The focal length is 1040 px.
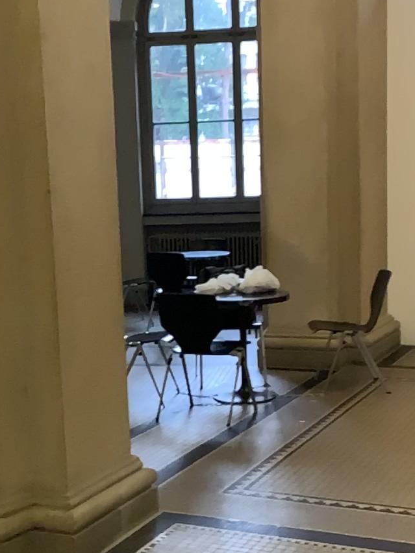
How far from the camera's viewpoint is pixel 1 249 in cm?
409

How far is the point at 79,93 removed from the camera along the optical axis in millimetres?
4260

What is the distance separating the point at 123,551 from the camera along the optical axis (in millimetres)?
4213

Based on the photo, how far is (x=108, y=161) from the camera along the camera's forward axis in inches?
176

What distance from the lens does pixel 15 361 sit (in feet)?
13.5

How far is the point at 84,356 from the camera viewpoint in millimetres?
4313

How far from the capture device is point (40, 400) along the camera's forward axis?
13.6ft
